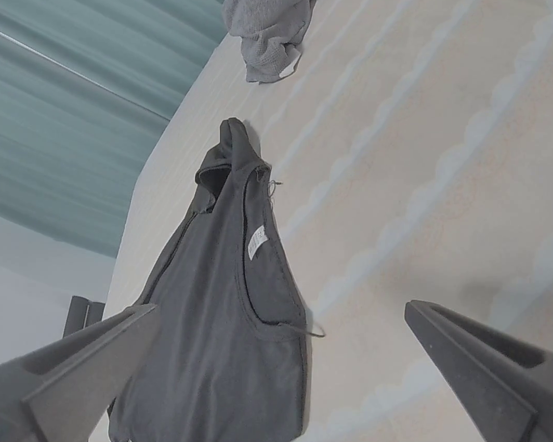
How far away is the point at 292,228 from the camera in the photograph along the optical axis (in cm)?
23.9

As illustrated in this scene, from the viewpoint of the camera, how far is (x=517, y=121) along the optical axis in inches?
4.31

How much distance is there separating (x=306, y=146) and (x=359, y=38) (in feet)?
0.45

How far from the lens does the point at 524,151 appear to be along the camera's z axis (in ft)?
0.35

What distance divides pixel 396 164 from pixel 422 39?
0.380 ft

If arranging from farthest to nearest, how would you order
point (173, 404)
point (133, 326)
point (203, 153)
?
point (203, 153) → point (173, 404) → point (133, 326)

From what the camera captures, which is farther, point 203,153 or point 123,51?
point 123,51

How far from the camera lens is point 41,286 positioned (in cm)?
182.8

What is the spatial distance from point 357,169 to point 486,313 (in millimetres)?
132

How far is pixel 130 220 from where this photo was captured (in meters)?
1.11

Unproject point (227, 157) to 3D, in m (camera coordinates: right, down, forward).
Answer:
(-0.069, -0.087, 0.363)

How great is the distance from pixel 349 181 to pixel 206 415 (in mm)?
257

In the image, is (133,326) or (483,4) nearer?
(133,326)

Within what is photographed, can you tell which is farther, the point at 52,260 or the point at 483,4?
the point at 52,260

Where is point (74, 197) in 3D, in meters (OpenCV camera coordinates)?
(-1.604, -0.136, 1.827)

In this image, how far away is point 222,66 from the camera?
739mm

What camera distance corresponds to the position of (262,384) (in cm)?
20.0

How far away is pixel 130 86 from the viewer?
1.35 meters

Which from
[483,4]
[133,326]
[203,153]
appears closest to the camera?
[133,326]

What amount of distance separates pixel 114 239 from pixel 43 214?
26.51 inches

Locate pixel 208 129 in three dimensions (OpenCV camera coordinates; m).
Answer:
(-0.154, -0.204, 0.573)

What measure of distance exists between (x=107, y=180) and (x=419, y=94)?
2135 mm

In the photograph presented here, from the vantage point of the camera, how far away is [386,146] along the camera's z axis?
0.18 m
